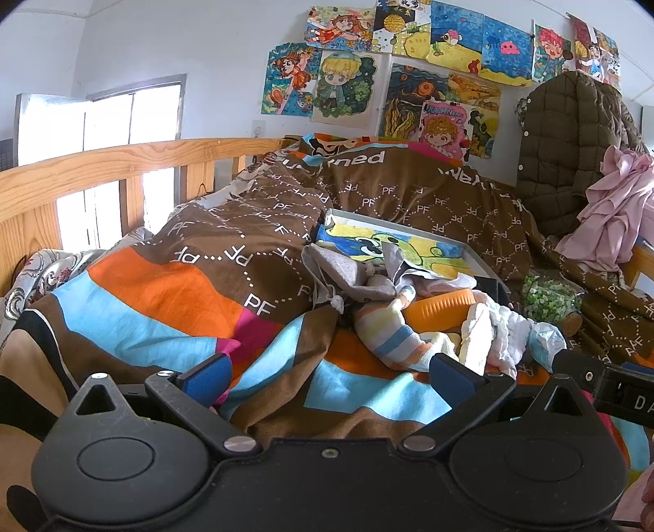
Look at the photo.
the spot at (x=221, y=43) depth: 111.7cm
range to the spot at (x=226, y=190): 67.4cm
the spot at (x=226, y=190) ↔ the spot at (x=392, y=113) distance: 88.4cm
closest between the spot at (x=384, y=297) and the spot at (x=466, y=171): the spot at (x=384, y=297)
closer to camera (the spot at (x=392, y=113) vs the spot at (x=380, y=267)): the spot at (x=380, y=267)
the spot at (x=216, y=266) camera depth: 32.7cm
